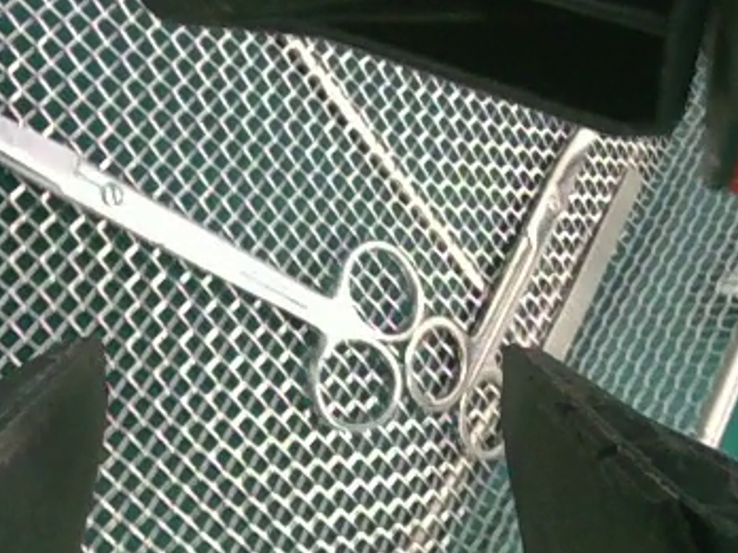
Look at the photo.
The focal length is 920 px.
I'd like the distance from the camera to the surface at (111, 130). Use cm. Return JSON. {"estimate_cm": 21.7}
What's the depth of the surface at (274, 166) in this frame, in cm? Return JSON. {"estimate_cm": 24.7}
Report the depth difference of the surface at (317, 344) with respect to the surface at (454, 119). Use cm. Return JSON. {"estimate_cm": -4.1}
